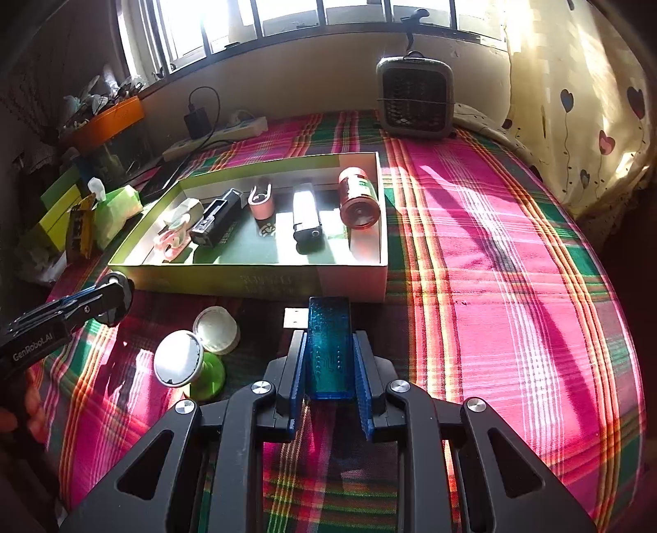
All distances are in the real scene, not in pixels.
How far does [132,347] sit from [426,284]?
0.228 meters

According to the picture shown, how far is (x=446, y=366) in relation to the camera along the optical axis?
12.1cm

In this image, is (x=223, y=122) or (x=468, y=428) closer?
(x=468, y=428)

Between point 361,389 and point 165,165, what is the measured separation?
21.68 inches

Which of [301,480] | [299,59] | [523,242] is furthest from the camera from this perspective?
[299,59]

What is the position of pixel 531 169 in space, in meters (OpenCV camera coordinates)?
(0.364, -0.188, 0.307)

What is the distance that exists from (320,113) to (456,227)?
447 mm

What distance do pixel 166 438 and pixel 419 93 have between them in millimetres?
422

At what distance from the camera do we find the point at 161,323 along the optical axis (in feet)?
0.540

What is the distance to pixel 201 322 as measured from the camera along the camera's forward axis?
14.3 centimetres

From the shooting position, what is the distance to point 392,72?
266 millimetres

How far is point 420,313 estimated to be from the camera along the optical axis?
0.476ft

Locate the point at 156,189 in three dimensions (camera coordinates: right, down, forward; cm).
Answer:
(-28.1, -14.2, 33.0)

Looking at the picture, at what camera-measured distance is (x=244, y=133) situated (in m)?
0.423

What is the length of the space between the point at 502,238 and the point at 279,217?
198mm

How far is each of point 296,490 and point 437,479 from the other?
8.5cm

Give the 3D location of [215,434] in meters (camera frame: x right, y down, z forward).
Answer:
(-0.036, 0.052, 0.064)

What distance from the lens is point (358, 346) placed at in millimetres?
105

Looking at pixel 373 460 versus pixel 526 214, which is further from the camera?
pixel 526 214

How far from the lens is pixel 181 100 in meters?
0.448

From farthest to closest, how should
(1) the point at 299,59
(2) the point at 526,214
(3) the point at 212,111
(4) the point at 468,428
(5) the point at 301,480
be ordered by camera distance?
(3) the point at 212,111
(1) the point at 299,59
(2) the point at 526,214
(5) the point at 301,480
(4) the point at 468,428

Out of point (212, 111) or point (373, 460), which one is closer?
point (373, 460)

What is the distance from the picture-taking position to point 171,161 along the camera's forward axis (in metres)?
0.423
